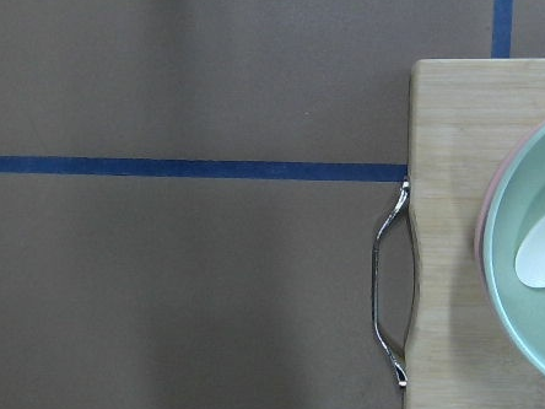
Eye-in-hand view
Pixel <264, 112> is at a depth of 32.3 cm.
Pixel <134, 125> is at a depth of 33.1 cm.
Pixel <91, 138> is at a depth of 33.4 cm.
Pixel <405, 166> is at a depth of 31.6 cm.
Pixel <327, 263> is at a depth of 32.3 cm.
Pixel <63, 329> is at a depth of 34.1 cm.
